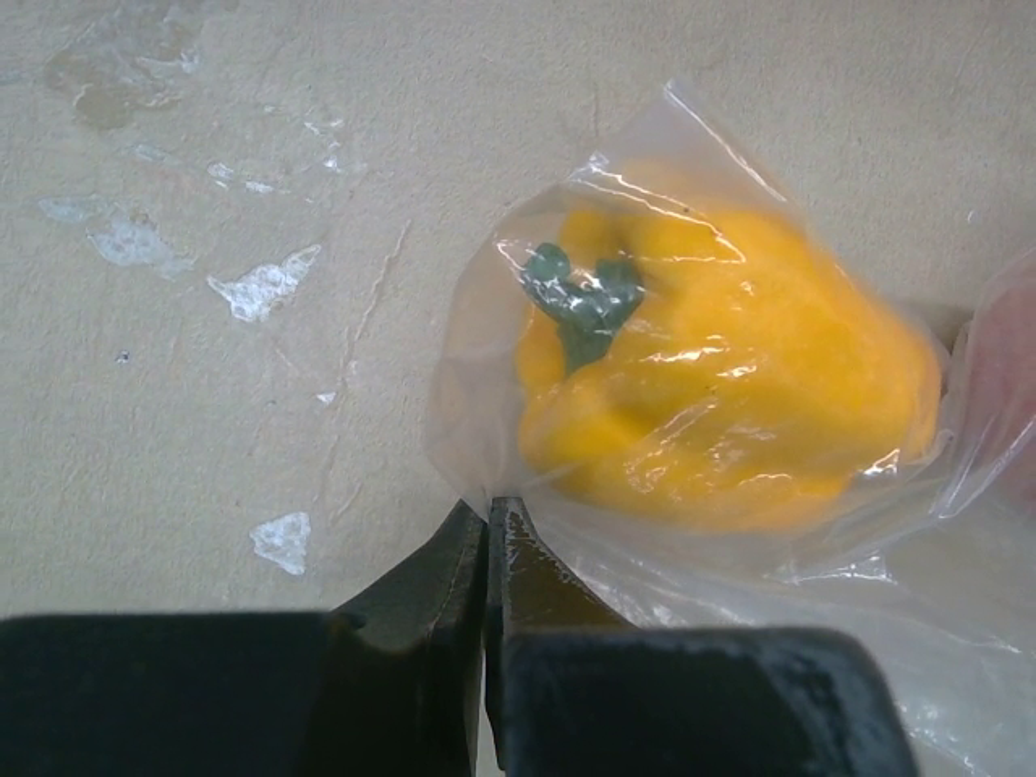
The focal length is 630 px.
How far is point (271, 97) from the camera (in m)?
0.170
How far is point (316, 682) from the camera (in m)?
0.031
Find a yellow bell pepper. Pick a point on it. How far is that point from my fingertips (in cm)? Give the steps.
Where the fingertips would meet: at (491, 500), depth: about 14.8 cm
Yellow bell pepper: at (714, 379), depth: about 13.3 cm
Ahead = object depth - fingertip depth = 13.3 - 14.8 = -1.5 cm
Right of the fingertips: about 4.8 cm
Down from the fingertips: about -2.8 cm
Straight-line distance = sqrt(ahead^2 + right^2 + down^2) = sqrt((-1.5)^2 + 4.8^2 + (-2.8)^2) = 5.8 cm
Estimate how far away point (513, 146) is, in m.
0.176
